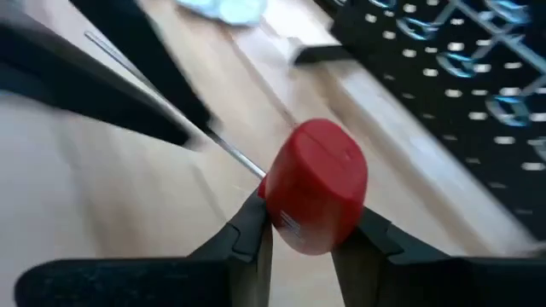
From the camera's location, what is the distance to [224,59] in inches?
9.04

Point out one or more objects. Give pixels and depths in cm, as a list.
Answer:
- red-handled screwdriver [316,184]: 6.1 cm

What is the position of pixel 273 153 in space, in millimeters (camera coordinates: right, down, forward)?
(-2, 0, 191)

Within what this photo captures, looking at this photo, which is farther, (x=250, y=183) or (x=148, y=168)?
(x=250, y=183)

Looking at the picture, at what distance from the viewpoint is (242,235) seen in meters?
0.068

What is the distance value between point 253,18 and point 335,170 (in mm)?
271

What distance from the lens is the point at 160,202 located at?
0.140 meters

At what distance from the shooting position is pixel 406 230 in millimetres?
200

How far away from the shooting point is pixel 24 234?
110 mm

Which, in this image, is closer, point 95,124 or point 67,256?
point 67,256

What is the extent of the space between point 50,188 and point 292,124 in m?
0.152

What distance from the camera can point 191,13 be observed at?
0.249 metres

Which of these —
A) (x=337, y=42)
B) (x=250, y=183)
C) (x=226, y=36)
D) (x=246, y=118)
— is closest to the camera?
(x=250, y=183)

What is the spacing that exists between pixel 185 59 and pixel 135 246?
14.3 centimetres

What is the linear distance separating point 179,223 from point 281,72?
16.7cm

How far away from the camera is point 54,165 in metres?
0.129

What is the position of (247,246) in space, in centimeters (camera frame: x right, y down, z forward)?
(-0.6, 2.1, 6.3)

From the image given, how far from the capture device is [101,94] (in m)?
0.066
